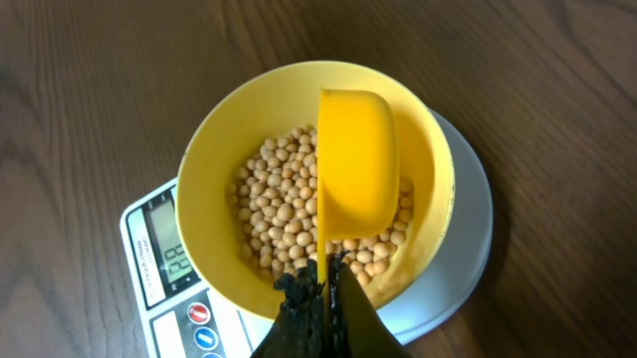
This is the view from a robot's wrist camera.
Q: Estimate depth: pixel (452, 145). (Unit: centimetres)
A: 17.9cm from the camera.
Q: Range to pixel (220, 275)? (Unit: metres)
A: I'd estimate 0.137m.
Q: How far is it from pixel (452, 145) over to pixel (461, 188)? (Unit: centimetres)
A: I'd say 2.5cm.
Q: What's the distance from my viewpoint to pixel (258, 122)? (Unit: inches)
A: Somewhere near 6.9in.
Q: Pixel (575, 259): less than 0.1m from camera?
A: No.
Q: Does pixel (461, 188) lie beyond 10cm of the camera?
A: Yes.
